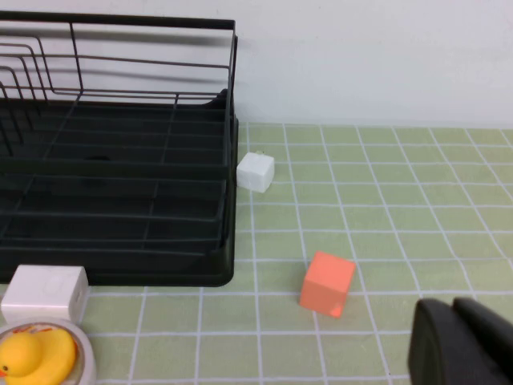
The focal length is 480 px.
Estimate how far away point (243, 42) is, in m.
0.598
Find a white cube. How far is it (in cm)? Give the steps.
Location: (255, 172)
Opposite edges: (250, 189), (260, 154)
Size in the image = √((260 - 250)² + (189 - 154)²) = 36 px
Physical size ≈ 4.0 cm
Distance from the camera = focal length × physical size / size in the image = 480 × 4.0 / 36 = 53.3 cm
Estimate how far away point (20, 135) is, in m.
0.534
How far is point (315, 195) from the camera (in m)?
0.537
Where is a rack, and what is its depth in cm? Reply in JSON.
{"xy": [121, 208], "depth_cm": 46.3}
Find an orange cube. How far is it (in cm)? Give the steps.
Location: (328, 282)
Opposite edges: (317, 312), (336, 256)
Size in the image = √((336 - 317)² + (312 - 256)²) = 59 px
Physical size ≈ 5.0 cm
Distance from the camera = focal length × physical size / size in the image = 480 × 5.0 / 59 = 40.7 cm
